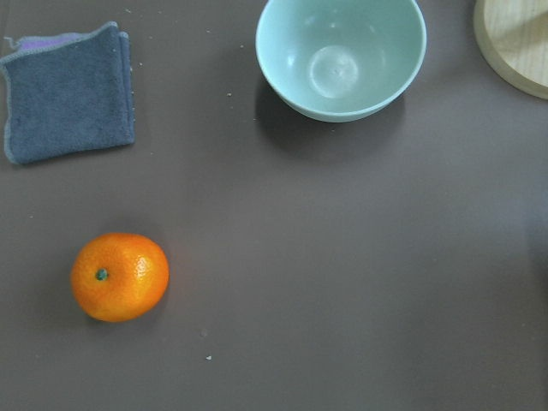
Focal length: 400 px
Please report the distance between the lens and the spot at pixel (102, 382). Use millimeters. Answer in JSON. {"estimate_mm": 338}
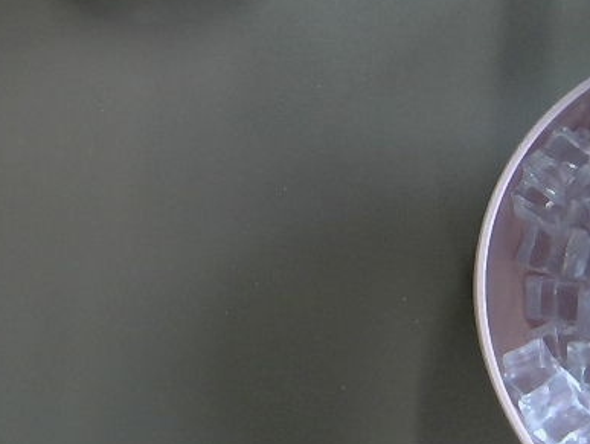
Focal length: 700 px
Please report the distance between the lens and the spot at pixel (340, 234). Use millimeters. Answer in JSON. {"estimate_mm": 372}
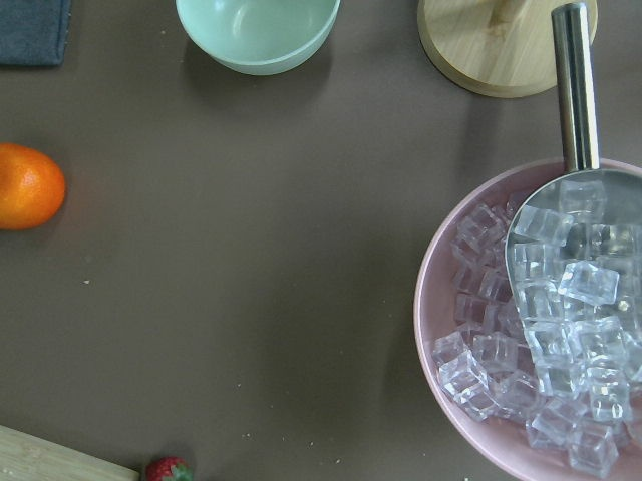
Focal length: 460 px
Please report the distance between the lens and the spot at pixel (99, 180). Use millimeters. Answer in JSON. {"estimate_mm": 416}
